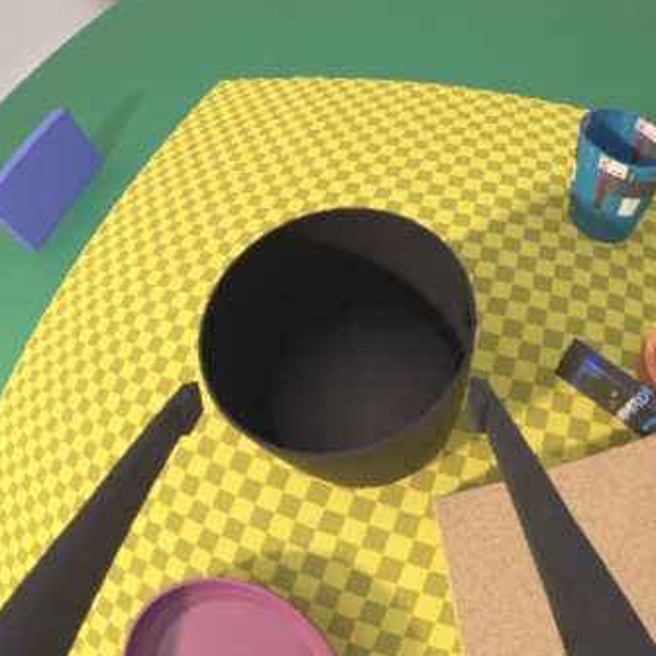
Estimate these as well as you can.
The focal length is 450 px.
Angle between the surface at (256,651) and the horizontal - 0°
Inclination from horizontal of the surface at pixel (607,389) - 89°
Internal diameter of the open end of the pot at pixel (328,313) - 4 inches
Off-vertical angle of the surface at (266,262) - 0°
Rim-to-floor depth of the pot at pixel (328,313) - 3 inches
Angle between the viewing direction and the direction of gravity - 32°
